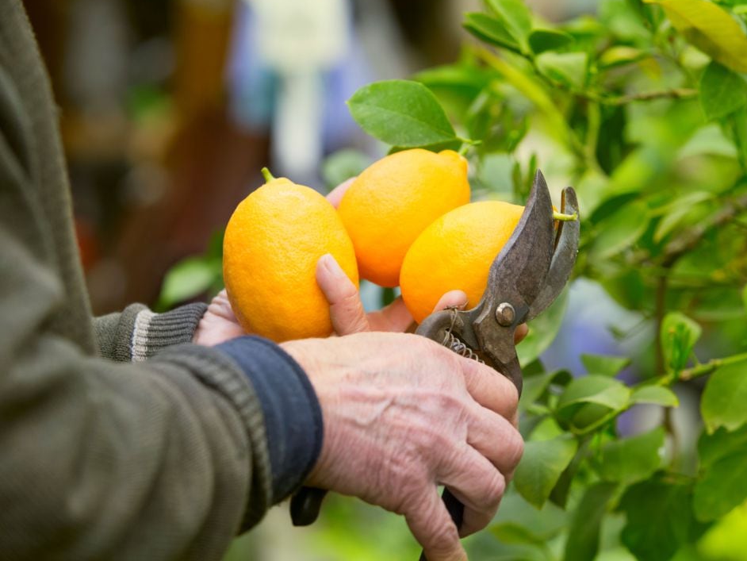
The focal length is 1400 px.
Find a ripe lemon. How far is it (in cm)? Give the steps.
Pixel: (282, 260)
Endpoints: (277, 341), (288, 180)
Span in pixels = √((288 - 277)² + (341 - 180)²) = 161 px
Actual span ≈ 7.8 cm
Distance = focal length · actual span / span in pixels = 1400 · 7.8 / 161 = 67.8 cm
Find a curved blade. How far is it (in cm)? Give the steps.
Pixel: (525, 251)
Endpoints: (507, 301), (545, 182)
Span in pixels = √((545 - 507)² + (301 - 182)²) = 125 px
Actual span ≈ 5.9 cm
Distance = focal length · actual span / span in pixels = 1400 · 5.9 / 125 = 66.1 cm
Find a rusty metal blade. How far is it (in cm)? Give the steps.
Pixel: (561, 256)
Endpoints: (537, 314), (576, 194)
Span in pixels = √((576 - 537)² + (314 - 194)²) = 126 px
Actual span ≈ 6.2 cm
Distance = focal length · actual span / span in pixels = 1400 · 6.2 / 126 = 68.9 cm
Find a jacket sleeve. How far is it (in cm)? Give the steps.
Pixel: (145, 331)
Endpoints: (97, 341), (201, 317)
Span in pixels = √((201 - 97)² + (341 - 317)²) = 107 px
Actual span ≈ 5.9 cm
Distance = focal length · actual span / span in pixels = 1400 · 5.9 / 107 = 77.2 cm
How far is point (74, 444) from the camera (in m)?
0.553
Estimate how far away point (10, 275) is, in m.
0.550
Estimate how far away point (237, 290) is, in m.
0.679
